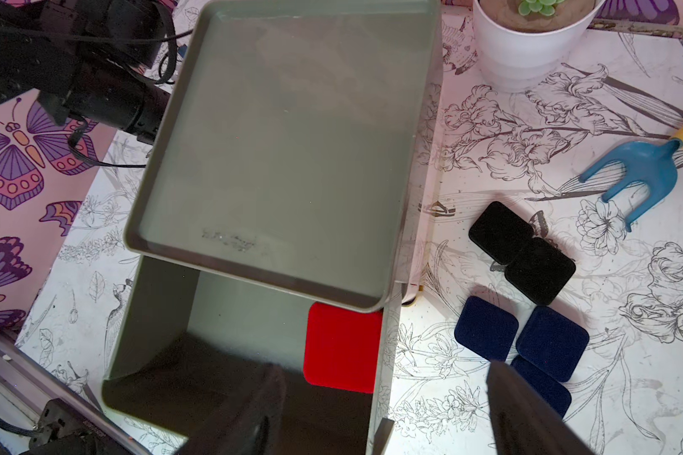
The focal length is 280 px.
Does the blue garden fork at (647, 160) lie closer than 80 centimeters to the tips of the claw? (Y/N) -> Y
